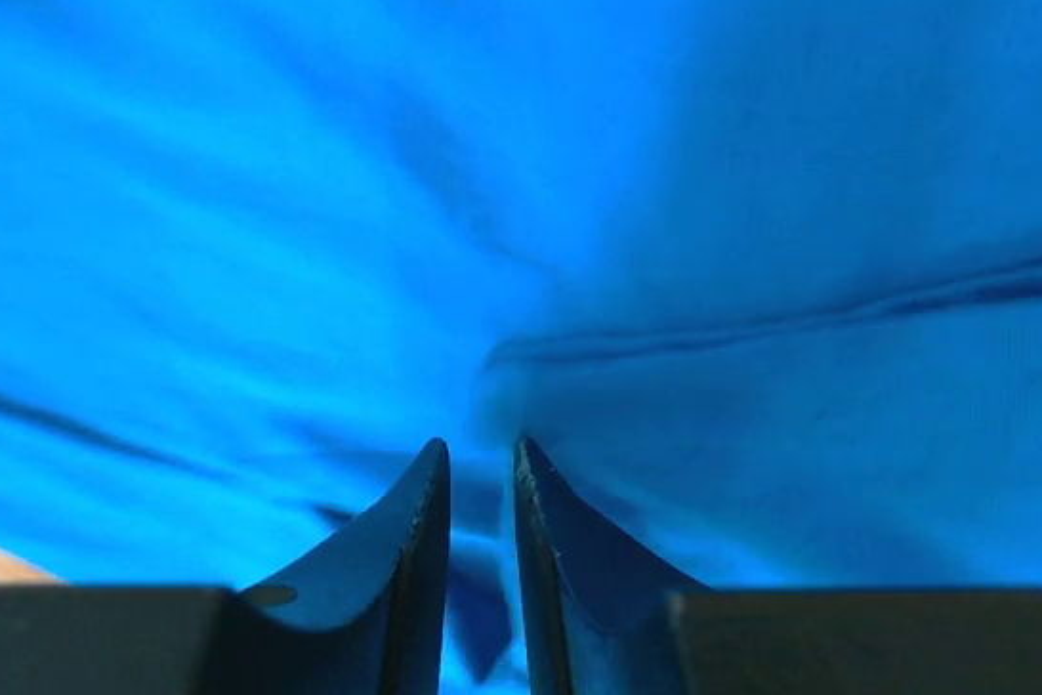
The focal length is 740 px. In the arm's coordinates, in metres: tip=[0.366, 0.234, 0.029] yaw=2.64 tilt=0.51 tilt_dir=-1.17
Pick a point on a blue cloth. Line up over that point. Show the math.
Blue cloth: pixel (714, 197)
Going straight down, the gripper lands at: (491, 443)
Error right in the image ≈ 0.036 m
Error up in the image ≈ 0.059 m
Image right, in the arm's axes = (cos(yaw), sin(yaw)) = (cos(2.64), sin(2.64)) = (-0.877, 0.481)
Image up, in the arm's axes = (-sin(yaw), cos(yaw)) = (-0.481, -0.877)
Move = error right * image right + error up * image up = 0.036 * (-0.877, 0.481) + 0.059 * (-0.481, -0.877) = (-0.060, -0.034) m
Target = tip + move = (0.366, 0.234) + (-0.060, -0.034) = (0.306, 0.200) m
Distance to move = sqrt((-0.060)^2 + (-0.034)^2) = 0.069 m
Lined up already (within 0.02 m)? 0.069 >= 0.02, so no
